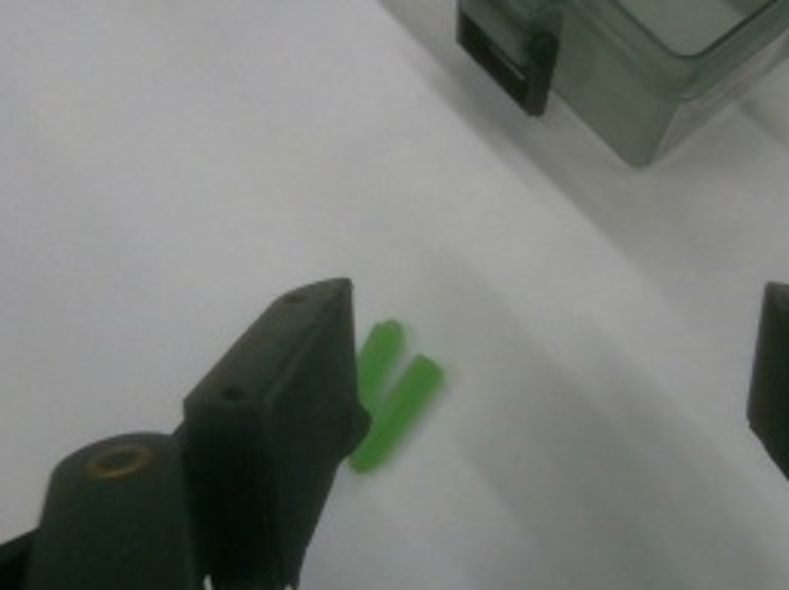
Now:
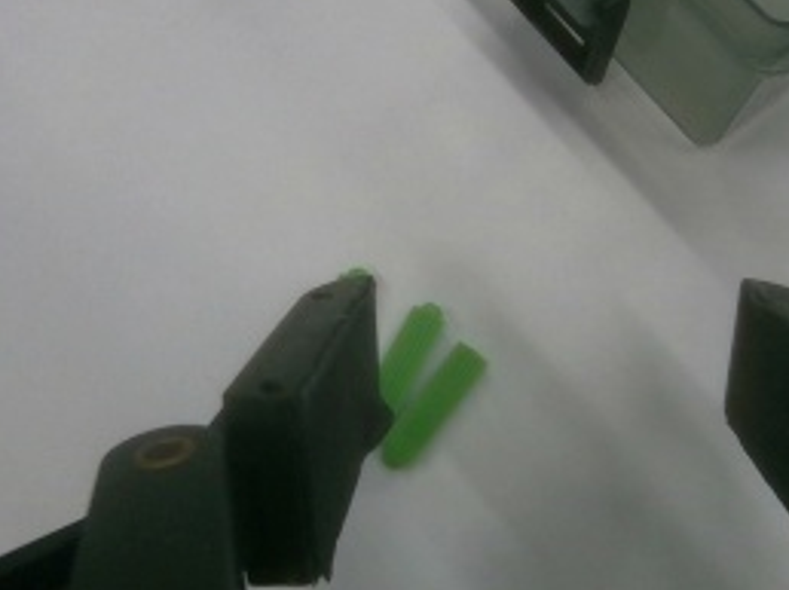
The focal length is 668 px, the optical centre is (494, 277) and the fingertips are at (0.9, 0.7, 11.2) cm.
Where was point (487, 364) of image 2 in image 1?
[447, 375]
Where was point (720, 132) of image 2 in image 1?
[649, 156]
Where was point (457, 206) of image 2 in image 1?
[414, 229]
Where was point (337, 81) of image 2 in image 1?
[303, 119]
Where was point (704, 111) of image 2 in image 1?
[635, 137]
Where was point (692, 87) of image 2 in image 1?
[621, 115]
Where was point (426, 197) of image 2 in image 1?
[385, 222]
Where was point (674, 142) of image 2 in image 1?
[612, 166]
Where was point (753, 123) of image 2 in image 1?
[684, 146]
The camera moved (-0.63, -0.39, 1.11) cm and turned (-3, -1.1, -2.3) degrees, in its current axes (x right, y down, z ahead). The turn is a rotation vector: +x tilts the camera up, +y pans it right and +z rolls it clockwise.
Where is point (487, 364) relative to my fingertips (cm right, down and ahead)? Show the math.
Match in image 1: (447, 375)
Lens distortion: small
Corrected for the turn = (447, 375) rotated by (3, 1.1, 2.3) degrees = (457, 338)
Parallax in x = 457 − 487 = -30 px
Pixels from centre = 457 − 494 = -37 px
Depth = (focal length × move right − pixels from centre × move ahead) ÷ parallax = (668 × (-0.63) − (-37) × 1.11) ÷ (-30) = (-420.84 − (-41.07)) ÷ (-30) = -379.77 ÷ (-30) = 12.7 cm
Right of the camera = (x − centre x) × depth ÷ focal length = (487 − 494) × 12.7 ÷ 668 = -0.1 cm
Down from the camera = (y − centre y) × depth ÷ focal length = (364 − 277) × 12.7 ÷ 668 = 1.7 cm
Offset = (right, down, depth) − fingertips = (-0.1, 1.7, 12.7) − (0.9, 0.7, 11.2) = (-1.0, 1.0, 1.5) cm
Between the fingers? maybe
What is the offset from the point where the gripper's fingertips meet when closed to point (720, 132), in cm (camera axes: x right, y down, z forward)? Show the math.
Match in image 1: (649, 156)
Lens distortion: small
Corrected for the turn = (649, 156) rotated by (3, 1.1, 2.3) degrees = (670, 126)
Parallax in x = 670 − 720 = -50 px
Pixels from centre = 670 − 494 = 176 px
Depth = (focal length × move right − pixels from centre × move ahead) ÷ parallax = (668 × (-0.63) − 176 × 1.11) ÷ (-50) = (-420.84 − 195.36) ÷ (-50) = -616.2 ÷ (-50) = 12.3 cm
Right of the camera = (x − centre x) × depth ÷ focal length = (720 − 494) × 12.3 ÷ 668 = 4.2 cm
Down from the camera = (y − centre y) × depth ÷ focal length = (132 − 277) × 12.3 ÷ 668 = -2.7 cm
Offset = (right, down, depth) − fingertips = (4.2, -2.7, 12.3) − (0.9, 0.7, 11.2) = (3.3, -3.4, 1.1) cm
Between the fingers? no
